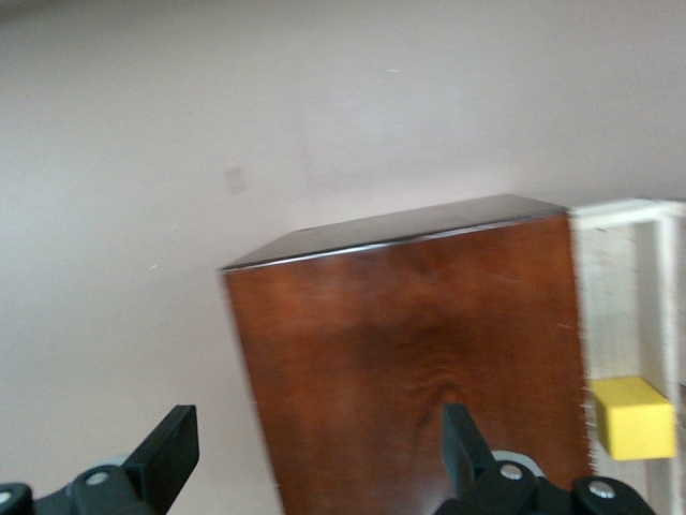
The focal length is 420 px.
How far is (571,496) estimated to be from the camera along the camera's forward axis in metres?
0.10

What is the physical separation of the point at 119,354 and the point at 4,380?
21.0cm

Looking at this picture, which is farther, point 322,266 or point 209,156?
point 209,156

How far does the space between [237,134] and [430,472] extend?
42.0cm

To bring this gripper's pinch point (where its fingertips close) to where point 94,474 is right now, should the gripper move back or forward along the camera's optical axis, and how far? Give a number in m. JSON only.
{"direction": "back", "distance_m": 0.058}

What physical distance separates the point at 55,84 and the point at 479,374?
1.988 feet

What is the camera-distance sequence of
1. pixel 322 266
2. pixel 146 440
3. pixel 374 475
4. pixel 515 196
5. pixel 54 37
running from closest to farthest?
pixel 146 440
pixel 322 266
pixel 374 475
pixel 515 196
pixel 54 37

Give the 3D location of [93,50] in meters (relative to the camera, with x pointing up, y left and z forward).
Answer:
(0.262, 0.313, 0.511)

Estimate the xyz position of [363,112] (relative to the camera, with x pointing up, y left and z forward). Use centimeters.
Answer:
(17.4, -2.0, 48.0)

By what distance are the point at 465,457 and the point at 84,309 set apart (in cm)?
62.9

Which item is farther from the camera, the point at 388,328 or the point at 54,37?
the point at 54,37

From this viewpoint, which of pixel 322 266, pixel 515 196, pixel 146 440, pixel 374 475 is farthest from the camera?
pixel 515 196

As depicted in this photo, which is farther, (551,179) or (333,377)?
(551,179)

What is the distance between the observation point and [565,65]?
44.0 centimetres

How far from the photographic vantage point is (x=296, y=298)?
1.033ft

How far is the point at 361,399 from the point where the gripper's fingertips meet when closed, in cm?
16.8

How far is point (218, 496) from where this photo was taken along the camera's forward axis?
0.63 m

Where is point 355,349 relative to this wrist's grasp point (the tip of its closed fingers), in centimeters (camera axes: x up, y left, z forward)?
(-0.4, -1.7, 15.2)

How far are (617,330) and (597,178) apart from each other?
0.600 feet

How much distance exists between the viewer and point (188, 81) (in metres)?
0.50

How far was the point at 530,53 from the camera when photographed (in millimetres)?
442

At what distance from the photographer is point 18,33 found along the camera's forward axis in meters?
0.52

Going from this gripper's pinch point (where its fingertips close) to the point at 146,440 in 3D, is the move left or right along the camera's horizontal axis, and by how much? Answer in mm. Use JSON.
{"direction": "left", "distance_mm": 51}

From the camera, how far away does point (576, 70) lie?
1.440ft

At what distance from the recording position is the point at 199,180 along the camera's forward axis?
1.726 ft

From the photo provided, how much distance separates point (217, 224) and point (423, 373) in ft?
1.13

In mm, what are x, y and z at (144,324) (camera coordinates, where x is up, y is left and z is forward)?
(-88, 285, 583)
